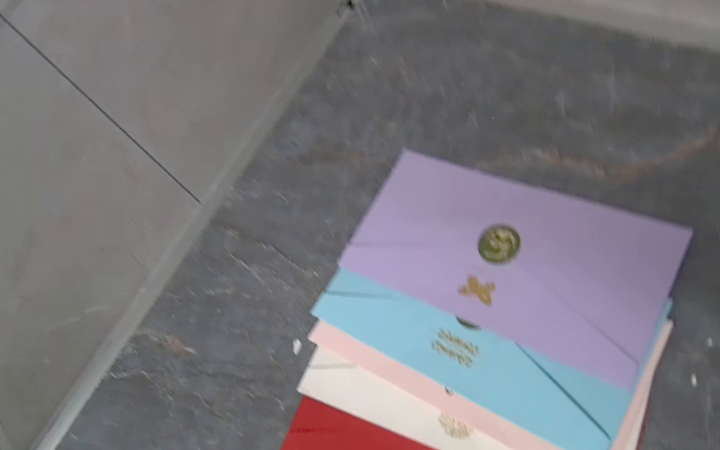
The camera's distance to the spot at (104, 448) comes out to 0.407m.
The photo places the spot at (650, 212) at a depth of 0.342m.
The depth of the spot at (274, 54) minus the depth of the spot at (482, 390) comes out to 0.262m.
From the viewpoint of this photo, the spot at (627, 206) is 0.350m away.
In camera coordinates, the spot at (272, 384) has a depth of 0.381m.
